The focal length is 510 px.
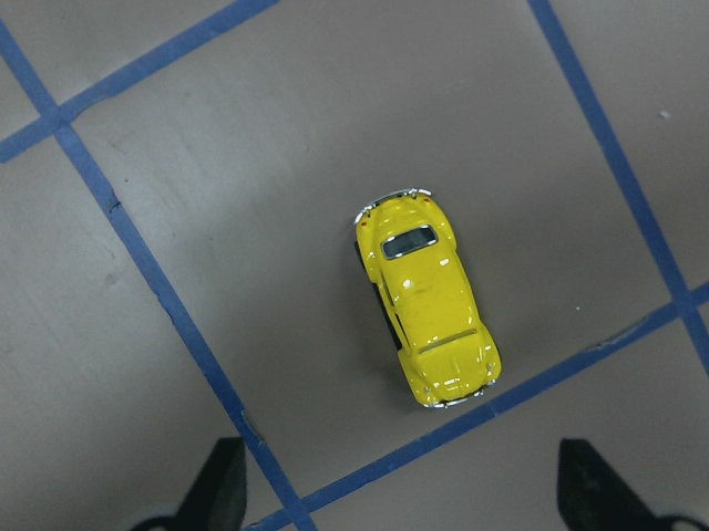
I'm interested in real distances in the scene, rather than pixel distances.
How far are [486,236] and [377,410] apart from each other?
0.11 m

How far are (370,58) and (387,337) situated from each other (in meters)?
0.14

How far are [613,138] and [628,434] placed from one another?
154mm

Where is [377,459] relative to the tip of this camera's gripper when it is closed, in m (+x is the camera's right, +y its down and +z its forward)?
(-0.002, 0.045, 0.110)

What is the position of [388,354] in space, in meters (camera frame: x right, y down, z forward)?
(0.015, 0.046, 0.262)

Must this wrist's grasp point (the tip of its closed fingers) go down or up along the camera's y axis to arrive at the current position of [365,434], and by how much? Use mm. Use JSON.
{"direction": "down", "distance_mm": 30}

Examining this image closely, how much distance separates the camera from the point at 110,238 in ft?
0.83

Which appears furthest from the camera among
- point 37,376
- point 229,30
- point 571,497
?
point 37,376

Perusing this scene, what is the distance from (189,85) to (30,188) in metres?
0.09

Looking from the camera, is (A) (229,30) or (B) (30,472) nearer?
(A) (229,30)

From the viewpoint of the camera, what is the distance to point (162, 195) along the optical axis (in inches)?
9.84

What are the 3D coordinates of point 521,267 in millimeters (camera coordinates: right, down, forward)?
(81, 1, 257)

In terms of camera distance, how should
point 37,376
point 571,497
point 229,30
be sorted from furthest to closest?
point 37,376 > point 229,30 > point 571,497

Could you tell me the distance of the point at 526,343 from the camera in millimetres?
262

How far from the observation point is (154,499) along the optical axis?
272mm

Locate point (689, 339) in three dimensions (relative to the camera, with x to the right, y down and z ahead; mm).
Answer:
(170, 39, 264)

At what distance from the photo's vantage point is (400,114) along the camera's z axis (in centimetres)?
24.6

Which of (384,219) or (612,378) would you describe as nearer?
(384,219)

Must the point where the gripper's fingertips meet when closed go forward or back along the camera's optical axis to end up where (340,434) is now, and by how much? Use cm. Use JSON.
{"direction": "forward", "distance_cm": 10.8}

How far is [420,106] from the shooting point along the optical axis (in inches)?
9.67

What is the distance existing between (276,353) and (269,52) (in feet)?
0.48

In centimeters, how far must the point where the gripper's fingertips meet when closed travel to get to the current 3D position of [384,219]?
11.4

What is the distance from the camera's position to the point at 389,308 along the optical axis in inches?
9.55

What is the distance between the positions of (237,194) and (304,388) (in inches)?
4.11

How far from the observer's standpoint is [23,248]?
9.95 inches

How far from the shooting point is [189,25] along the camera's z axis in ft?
0.79
